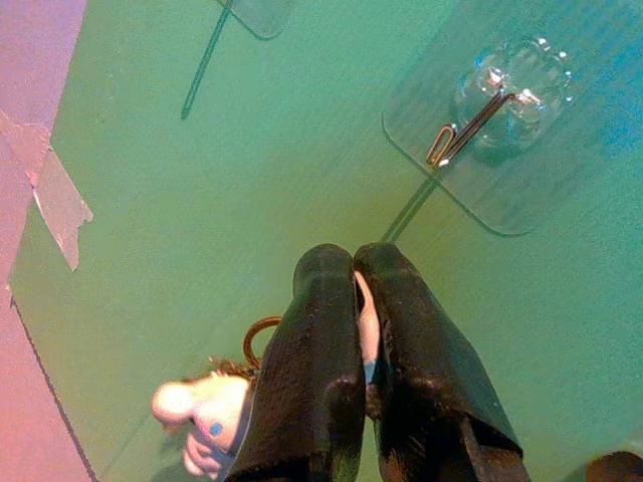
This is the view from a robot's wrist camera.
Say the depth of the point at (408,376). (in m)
0.061 m

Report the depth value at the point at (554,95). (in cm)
10.5 cm

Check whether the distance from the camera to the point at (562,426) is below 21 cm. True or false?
true

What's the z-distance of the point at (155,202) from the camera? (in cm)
19.2 cm

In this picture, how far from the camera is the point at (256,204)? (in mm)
160 mm

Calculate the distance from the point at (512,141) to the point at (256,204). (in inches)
3.7 in

